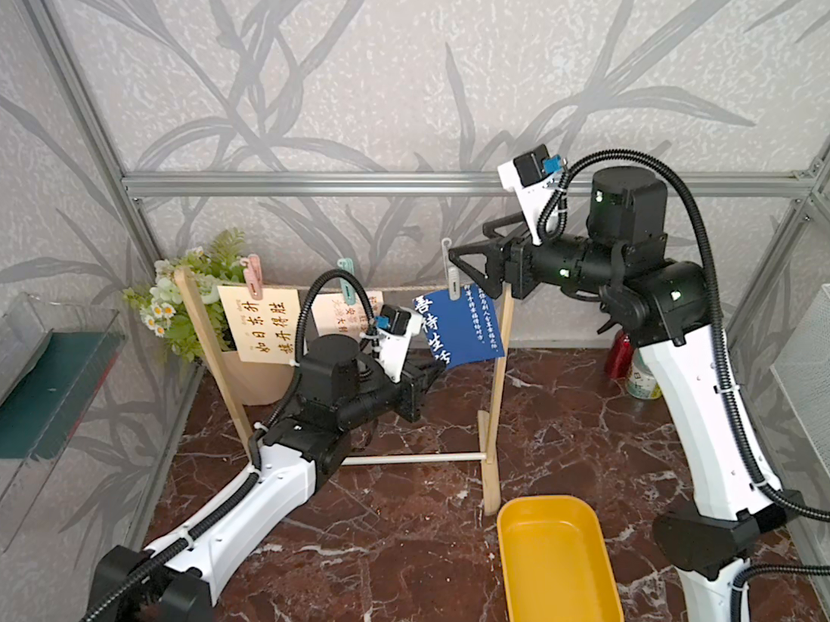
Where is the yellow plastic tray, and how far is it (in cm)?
(557, 537), 94.5 cm
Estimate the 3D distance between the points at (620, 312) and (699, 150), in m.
0.600
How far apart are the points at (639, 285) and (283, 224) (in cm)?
74.6
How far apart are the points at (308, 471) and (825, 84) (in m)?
0.964
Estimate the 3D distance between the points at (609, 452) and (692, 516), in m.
0.490
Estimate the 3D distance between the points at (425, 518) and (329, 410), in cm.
40.3
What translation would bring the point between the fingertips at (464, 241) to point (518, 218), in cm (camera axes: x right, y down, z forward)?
6.4, -2.3, -1.3
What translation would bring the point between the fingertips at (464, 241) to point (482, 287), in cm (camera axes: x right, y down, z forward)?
1.8, 6.4, -4.5
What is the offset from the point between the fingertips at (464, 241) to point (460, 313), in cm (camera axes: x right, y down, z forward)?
-0.2, 7.8, 5.9
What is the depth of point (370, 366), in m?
0.754
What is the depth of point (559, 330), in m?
1.250
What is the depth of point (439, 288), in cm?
69.5
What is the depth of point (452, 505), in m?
0.984
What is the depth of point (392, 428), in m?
1.091
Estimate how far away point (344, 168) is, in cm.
95.9
